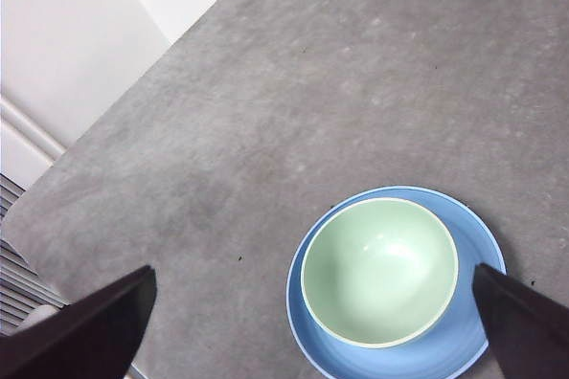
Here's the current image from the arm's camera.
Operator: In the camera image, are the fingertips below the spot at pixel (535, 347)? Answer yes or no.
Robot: No.
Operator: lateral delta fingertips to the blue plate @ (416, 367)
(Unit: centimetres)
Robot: 8.3 cm to the right.
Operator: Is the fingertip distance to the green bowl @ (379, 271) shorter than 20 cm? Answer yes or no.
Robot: No.
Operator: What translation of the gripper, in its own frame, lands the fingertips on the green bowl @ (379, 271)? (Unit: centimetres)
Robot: 6.4 cm to the right, 16.9 cm down, 25.5 cm forward.
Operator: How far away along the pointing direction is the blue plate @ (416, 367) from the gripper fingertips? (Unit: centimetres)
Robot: 17.2 cm.
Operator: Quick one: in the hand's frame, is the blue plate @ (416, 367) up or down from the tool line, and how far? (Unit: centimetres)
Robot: 20.5 cm down.
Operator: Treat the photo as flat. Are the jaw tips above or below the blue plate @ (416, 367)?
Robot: Above.
